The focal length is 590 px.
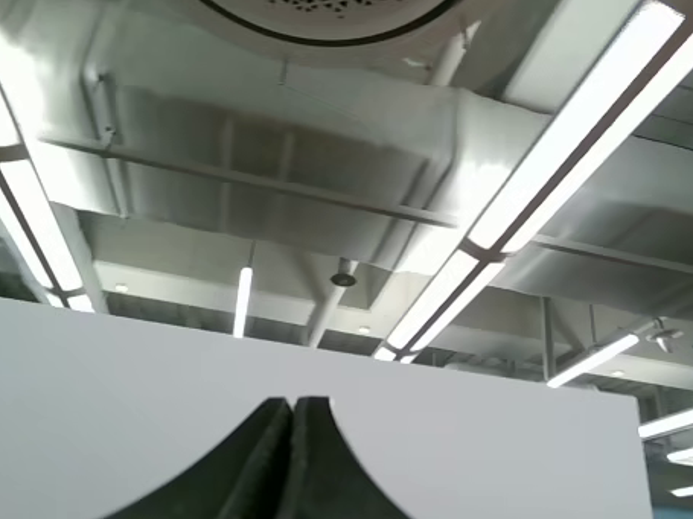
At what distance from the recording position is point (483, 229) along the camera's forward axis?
229.3 cm

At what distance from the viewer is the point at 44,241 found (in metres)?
2.801

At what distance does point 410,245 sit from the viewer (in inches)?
109.93

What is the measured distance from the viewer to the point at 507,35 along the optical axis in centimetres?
220.2

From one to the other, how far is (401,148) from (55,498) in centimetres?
187.1

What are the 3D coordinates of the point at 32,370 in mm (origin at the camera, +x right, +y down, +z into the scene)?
(-280, 100, 532)

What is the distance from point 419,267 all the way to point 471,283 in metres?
0.373

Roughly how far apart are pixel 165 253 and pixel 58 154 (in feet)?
4.294

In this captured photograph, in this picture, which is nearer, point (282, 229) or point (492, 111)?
point (492, 111)

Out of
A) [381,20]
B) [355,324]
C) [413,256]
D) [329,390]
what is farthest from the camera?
[355,324]

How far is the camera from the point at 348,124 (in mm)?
2180

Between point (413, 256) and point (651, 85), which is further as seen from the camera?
point (413, 256)

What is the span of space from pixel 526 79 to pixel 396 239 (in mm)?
893

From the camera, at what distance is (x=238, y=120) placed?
218.0 cm

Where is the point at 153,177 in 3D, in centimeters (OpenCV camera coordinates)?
(-83.0, -35.4, 256.0)

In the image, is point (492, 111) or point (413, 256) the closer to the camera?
point (492, 111)

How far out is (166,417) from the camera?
1.758 feet

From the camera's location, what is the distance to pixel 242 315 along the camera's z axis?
3.453 meters

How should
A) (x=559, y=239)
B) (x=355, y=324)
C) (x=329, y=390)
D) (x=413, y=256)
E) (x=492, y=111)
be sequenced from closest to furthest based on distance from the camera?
(x=329, y=390) < (x=492, y=111) < (x=559, y=239) < (x=413, y=256) < (x=355, y=324)

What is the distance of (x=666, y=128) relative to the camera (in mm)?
2607

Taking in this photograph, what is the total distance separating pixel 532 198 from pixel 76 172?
1900 millimetres

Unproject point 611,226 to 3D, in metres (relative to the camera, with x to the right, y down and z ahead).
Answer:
(1.136, -0.144, 2.490)

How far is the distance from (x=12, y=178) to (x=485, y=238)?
187.7 cm
